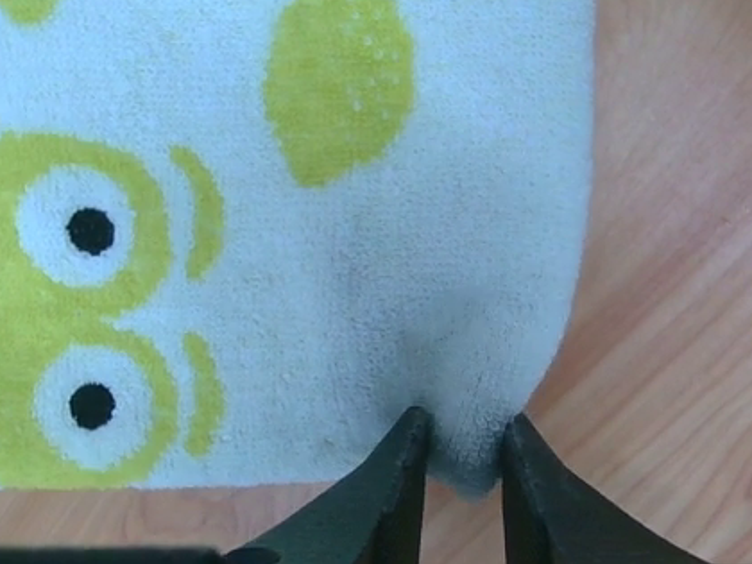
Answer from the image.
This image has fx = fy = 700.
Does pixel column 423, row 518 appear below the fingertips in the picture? Yes
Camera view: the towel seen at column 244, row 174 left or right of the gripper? Left
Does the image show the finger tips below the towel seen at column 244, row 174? Yes
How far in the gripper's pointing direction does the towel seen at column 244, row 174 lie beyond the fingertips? 31 millimeters
